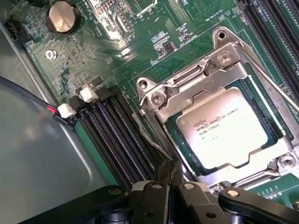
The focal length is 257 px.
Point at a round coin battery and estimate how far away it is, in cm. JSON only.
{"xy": [62, 17], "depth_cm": 16.8}
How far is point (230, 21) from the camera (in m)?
0.145
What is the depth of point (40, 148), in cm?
15.6
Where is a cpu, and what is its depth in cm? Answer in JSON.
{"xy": [225, 135], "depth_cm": 15.0}
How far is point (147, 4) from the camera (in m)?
0.156
